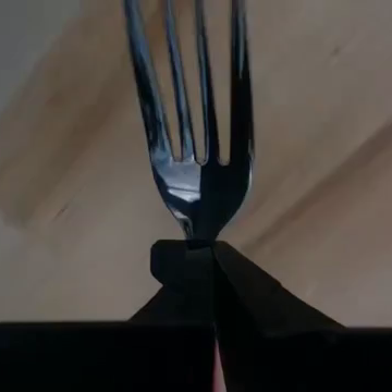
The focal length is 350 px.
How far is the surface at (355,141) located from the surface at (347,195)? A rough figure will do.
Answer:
2 cm
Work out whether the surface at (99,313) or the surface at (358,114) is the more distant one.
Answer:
the surface at (99,313)
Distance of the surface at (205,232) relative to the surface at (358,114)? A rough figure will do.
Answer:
6 cm
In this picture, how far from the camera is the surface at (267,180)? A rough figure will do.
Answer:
12 cm
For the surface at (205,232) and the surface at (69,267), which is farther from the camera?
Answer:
the surface at (69,267)
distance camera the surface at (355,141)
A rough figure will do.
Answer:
11 cm
